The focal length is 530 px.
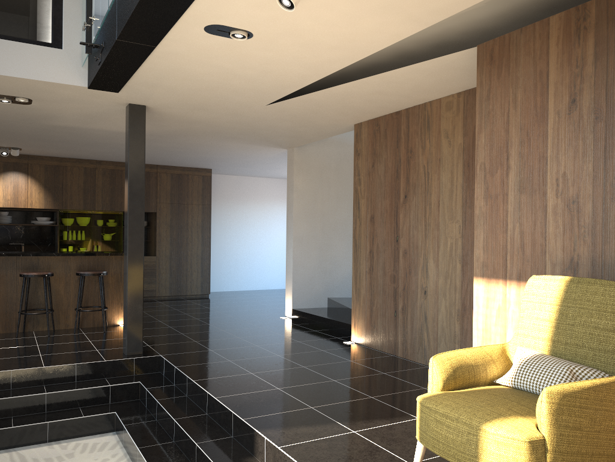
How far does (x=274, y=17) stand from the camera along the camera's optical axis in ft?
11.2

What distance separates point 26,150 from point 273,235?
18.9 feet

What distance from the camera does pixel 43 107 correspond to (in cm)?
595

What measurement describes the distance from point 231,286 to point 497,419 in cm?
1041

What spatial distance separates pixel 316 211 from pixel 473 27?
4.58 metres

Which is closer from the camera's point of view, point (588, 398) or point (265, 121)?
point (588, 398)

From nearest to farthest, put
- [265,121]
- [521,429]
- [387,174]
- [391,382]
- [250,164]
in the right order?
[521,429]
[391,382]
[387,174]
[265,121]
[250,164]

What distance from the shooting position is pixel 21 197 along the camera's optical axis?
9496 millimetres

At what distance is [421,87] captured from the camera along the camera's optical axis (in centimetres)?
494

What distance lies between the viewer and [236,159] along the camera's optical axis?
9.82m

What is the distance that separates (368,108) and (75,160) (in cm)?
648

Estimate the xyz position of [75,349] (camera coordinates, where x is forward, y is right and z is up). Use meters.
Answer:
(5.95, -2.59, -1.24)

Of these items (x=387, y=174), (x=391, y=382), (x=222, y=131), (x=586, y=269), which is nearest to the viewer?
(x=586, y=269)

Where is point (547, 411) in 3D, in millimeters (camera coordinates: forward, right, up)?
(2254, 1016, -730)

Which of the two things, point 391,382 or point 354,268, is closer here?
point 391,382

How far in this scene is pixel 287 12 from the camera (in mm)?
3318

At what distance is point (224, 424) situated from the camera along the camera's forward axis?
160 inches

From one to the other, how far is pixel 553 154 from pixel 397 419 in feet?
6.82

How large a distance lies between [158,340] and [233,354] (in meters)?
1.26

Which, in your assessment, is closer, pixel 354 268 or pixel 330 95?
pixel 330 95

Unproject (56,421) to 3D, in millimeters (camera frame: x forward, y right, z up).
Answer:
(4724, -2224, -1627)

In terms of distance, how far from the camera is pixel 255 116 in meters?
6.23

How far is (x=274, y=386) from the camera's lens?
461 centimetres
